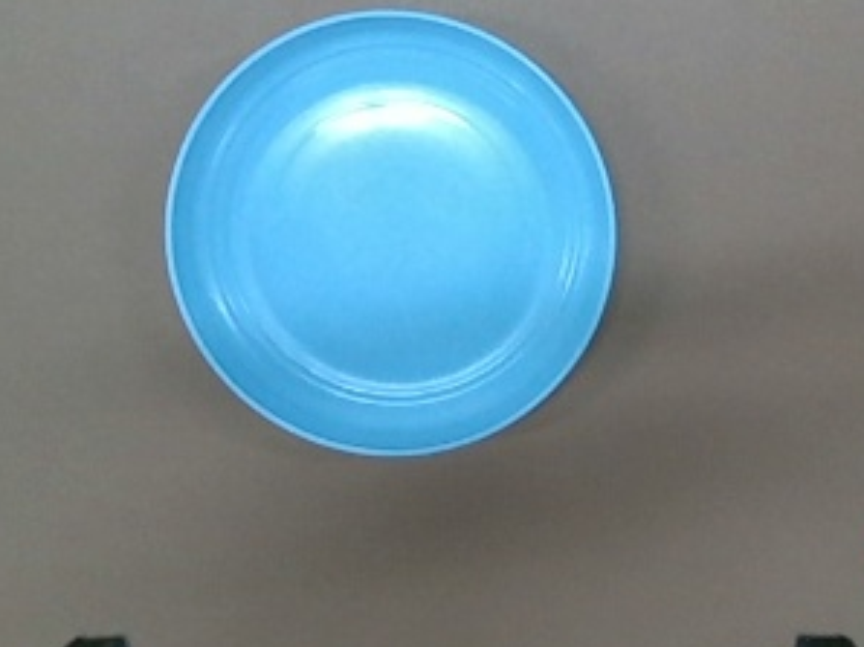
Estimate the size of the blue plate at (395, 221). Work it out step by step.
Actual span: about 19.5 cm
Edge pixels: (166, 233), (613, 233)
Span in pixels = 613 - 166 = 447 px
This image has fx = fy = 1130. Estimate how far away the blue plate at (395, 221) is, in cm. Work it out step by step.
Depth = focal length * actual span / span in pixels = 1130 * 19.5 / 447 = 49.3 cm
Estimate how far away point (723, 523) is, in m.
0.540
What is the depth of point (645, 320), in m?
0.526
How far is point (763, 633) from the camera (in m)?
0.547
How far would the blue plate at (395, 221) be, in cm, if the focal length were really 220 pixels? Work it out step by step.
Depth = focal length * actual span / span in pixels = 220 * 19.5 / 447 = 9.6 cm
